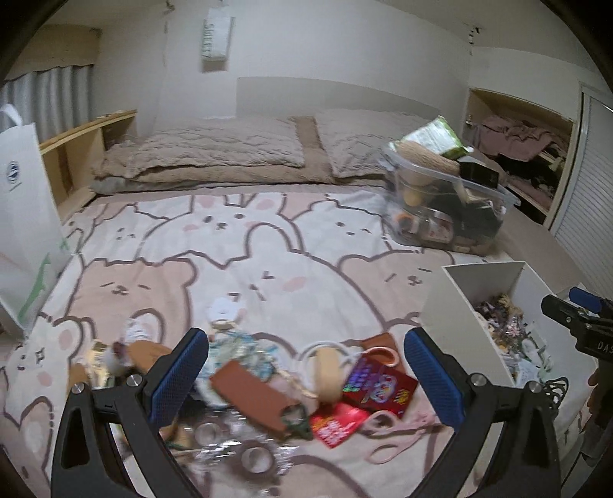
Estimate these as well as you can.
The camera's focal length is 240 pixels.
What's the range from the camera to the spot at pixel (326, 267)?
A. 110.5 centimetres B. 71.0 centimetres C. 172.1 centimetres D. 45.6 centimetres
D

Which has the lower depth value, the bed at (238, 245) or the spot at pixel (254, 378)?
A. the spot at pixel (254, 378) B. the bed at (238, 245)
A

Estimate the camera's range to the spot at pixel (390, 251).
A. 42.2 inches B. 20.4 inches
B

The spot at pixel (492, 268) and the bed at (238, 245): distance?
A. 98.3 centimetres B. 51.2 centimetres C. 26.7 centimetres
B

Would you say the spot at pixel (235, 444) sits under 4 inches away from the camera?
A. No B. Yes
A

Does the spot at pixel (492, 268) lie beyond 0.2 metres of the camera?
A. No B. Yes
B

